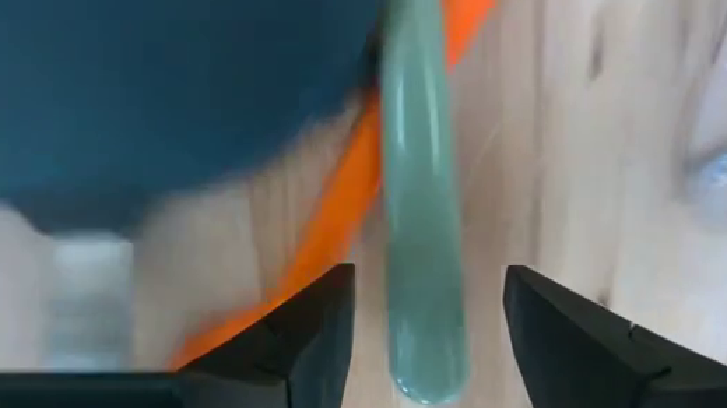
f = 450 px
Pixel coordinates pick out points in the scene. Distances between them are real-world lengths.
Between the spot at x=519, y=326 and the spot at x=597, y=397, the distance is 27 mm.
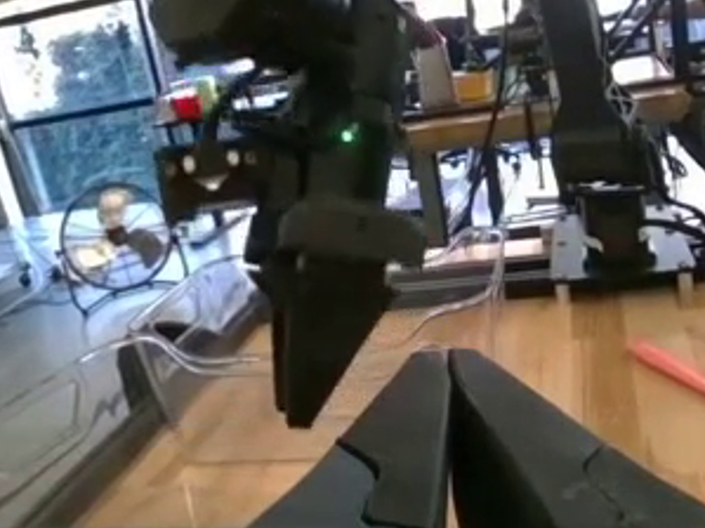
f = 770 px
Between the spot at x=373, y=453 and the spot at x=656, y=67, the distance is 2315 mm.
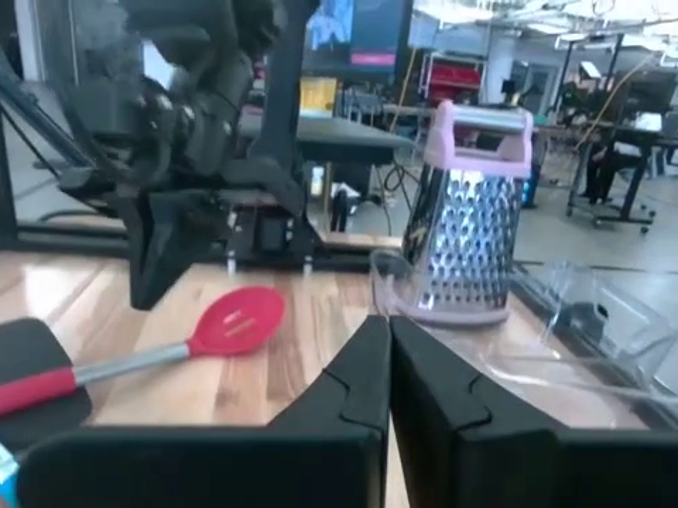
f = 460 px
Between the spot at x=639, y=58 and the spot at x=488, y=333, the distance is 5164 mm.
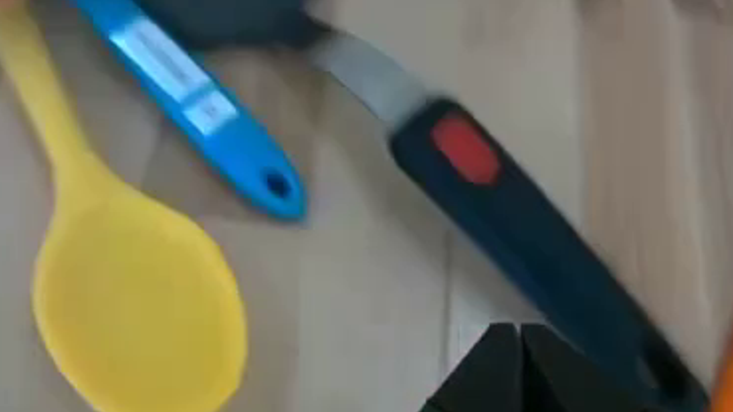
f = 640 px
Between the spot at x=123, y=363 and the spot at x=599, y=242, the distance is 140 mm.
